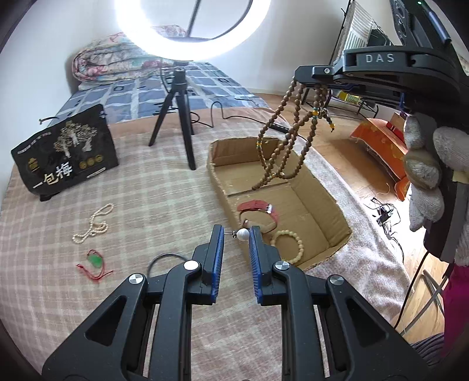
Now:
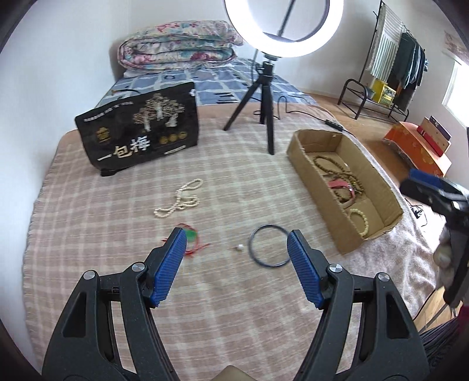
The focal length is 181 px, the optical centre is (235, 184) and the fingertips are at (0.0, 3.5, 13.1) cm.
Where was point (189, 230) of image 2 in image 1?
[97, 256]
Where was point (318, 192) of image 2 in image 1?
[229, 215]
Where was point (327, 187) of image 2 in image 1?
[232, 211]
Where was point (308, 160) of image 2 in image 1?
[215, 178]
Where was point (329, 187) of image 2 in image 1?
[235, 210]
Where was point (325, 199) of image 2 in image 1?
[234, 224]
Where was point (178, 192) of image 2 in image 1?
[91, 218]
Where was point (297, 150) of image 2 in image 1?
[209, 165]
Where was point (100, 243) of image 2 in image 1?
[37, 265]
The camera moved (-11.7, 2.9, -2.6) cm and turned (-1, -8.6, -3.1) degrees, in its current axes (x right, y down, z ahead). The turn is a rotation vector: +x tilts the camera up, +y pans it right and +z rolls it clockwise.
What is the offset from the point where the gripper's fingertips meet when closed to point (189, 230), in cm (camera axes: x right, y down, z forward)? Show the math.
Same point in image 1: (97, 256)
Lens distortion: too large to triangulate
Depth by eye ≈ 26.2 cm
Right of the camera ≈ -6.9 cm
Down from the camera ≈ 6.9 cm
From the fingertips = (right, down, depth) - fingertips = (-6.9, 6.9, 26.2) - (0.0, 3.5, 13.1) = (-6.9, 3.4, 13.1) cm
Is that point where the fingertips would close? no
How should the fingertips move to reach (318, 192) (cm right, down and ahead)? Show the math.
Same point in image 1: (229, 215)
Lens distortion: too large to triangulate
Depth by eye ≈ 29.8 cm
Right of the camera ≈ 14.8 cm
Down from the camera ≈ 1.5 cm
From the fingertips = (right, down, depth) - fingertips = (14.8, 1.5, 29.8) - (0.0, 3.5, 13.1) = (14.8, -2.0, 16.7) cm
Is that point where the fingertips would close? no
